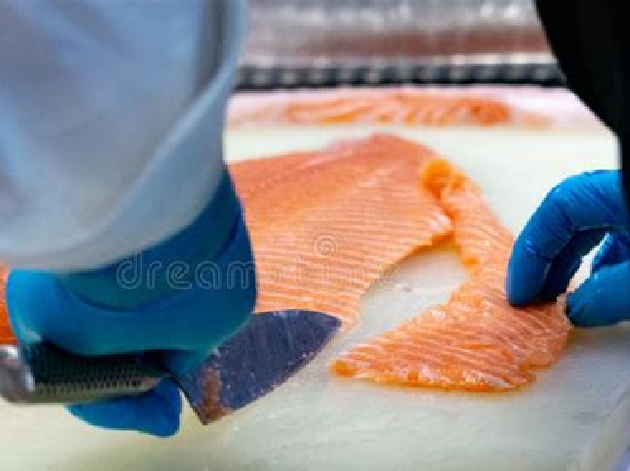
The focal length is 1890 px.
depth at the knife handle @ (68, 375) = 42 in
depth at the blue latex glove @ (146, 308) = 42 in
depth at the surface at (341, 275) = 58 in
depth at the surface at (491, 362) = 53 in
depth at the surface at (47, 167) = 39 in
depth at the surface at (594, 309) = 55 in
